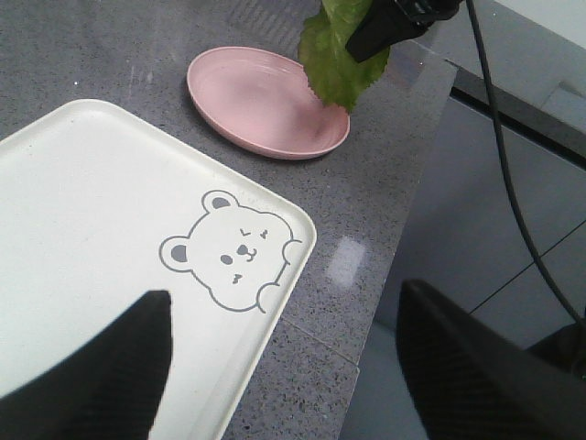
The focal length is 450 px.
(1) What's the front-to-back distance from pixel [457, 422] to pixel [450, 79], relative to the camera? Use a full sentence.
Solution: In this image, pixel [450, 79] is behind pixel [457, 422] by roughly 0.691 meters.
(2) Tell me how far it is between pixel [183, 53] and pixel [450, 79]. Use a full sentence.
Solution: A string stretched from pixel [183, 53] to pixel [450, 79] would measure 0.460 meters.
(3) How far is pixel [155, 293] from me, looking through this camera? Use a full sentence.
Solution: The distance between the lens and pixel [155, 293] is 0.109 meters.
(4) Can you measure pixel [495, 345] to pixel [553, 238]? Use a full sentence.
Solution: The distance from pixel [495, 345] to pixel [553, 238] is 1.040 meters.
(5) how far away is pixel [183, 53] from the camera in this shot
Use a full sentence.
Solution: From the lens, pixel [183, 53] is about 0.574 meters away.
